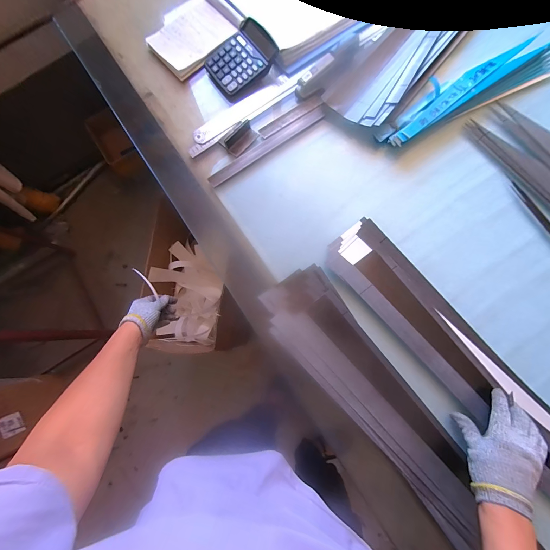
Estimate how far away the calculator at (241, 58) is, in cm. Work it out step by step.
Edges: (268, 33), (216, 86)
Real span: about 16.9 cm
Span in the image = sqrt((268 - 216)^2 + (86 - 33)^2) = 74 px
Focal length: about 270 px
Distance from the camera = focal length * real span / span in the image = 270 * 16.9 / 74 = 61.7 cm
